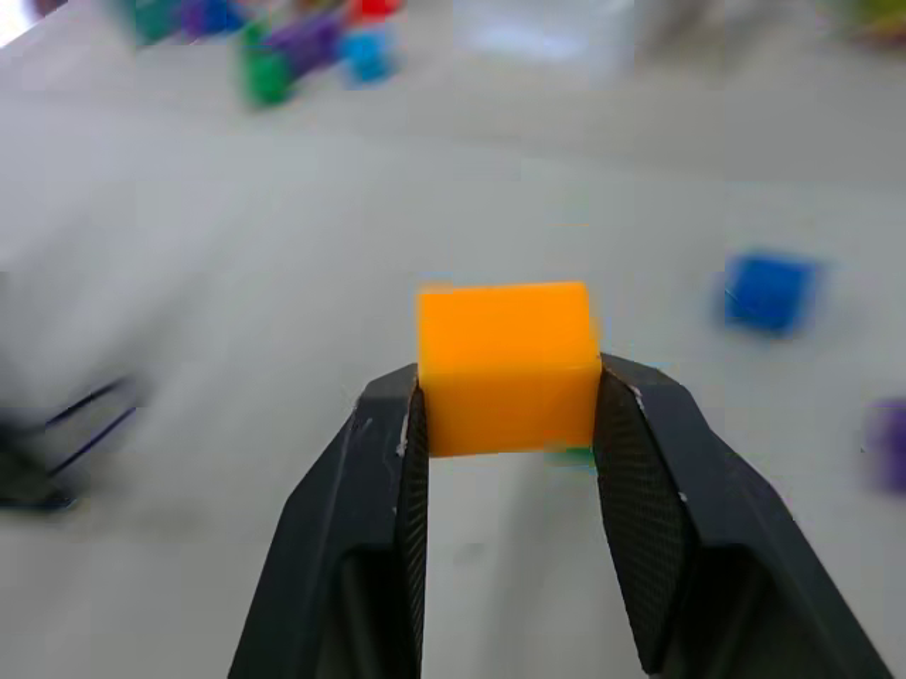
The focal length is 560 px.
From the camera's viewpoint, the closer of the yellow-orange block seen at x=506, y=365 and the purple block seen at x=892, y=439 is the yellow-orange block.
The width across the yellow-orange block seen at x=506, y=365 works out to 3 cm.
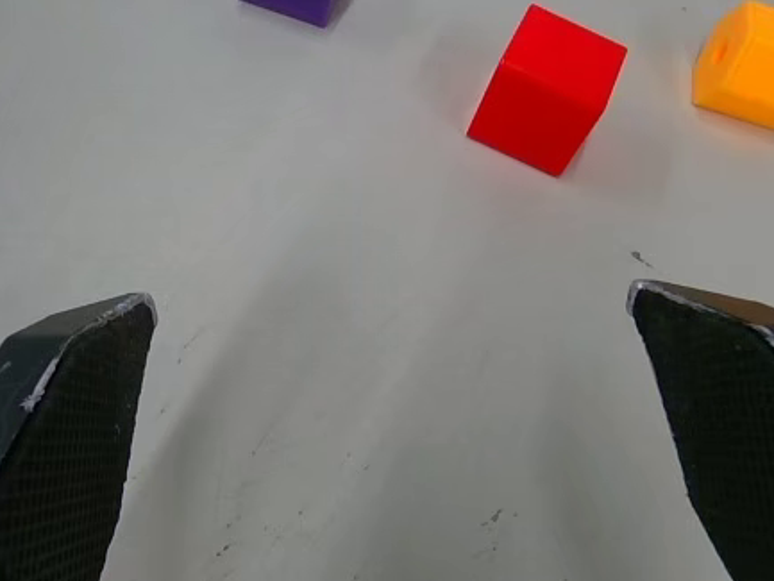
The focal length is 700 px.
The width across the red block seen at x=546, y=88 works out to 3 cm.
